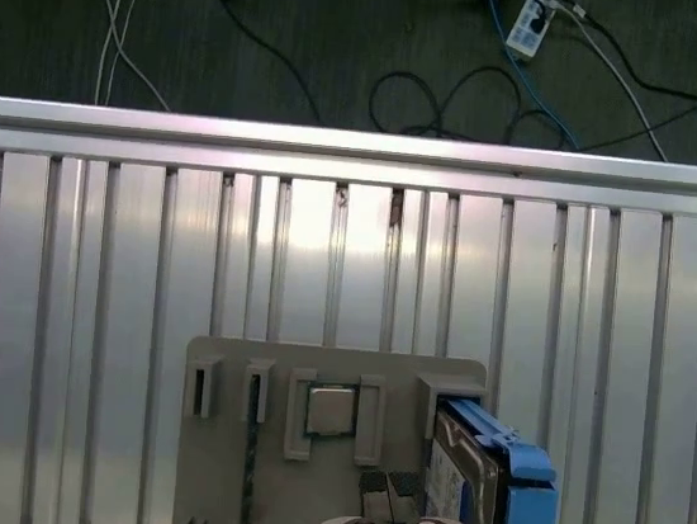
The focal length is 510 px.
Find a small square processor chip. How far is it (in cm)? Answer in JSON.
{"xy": [330, 411], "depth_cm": 33.6}
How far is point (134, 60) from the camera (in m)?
1.182
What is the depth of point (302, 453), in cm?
33.4
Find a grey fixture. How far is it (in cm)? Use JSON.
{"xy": [226, 459], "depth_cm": 34.2}
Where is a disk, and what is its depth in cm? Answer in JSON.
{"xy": [450, 476], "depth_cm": 26.8}
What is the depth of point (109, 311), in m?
0.348
